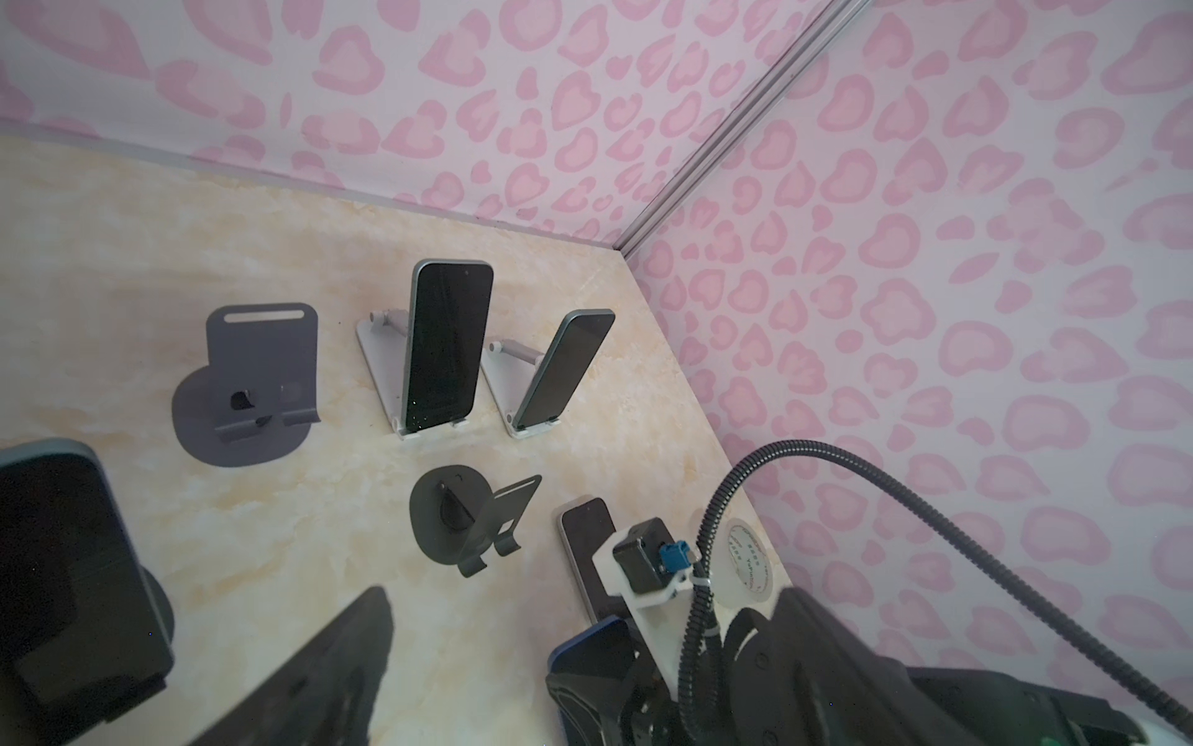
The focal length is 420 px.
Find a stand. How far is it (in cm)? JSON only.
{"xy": [242, 408], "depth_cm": 27.4}
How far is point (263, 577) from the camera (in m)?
0.28
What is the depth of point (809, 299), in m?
0.67
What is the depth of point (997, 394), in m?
0.53
